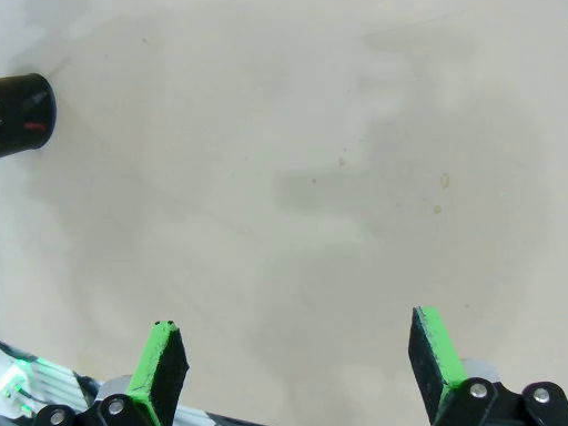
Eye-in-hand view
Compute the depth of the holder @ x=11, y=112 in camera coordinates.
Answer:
Somewhere near 29.0 cm.
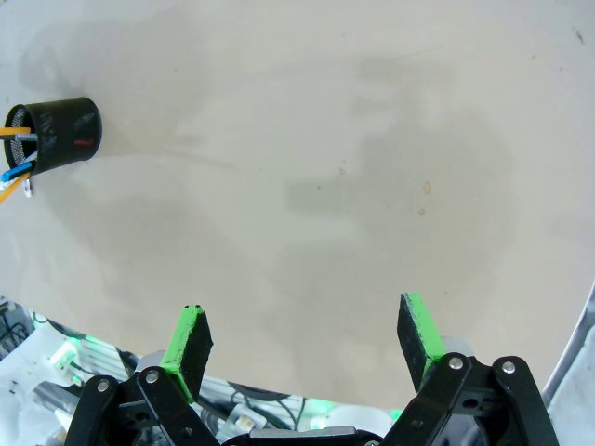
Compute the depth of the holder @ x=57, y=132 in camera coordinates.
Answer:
Somewhere near 27.1 cm.
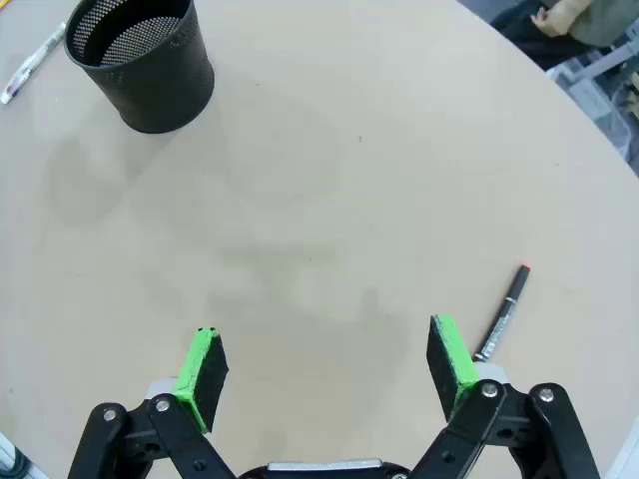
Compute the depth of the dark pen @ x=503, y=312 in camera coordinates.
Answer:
Somewhere near 25.8 cm.
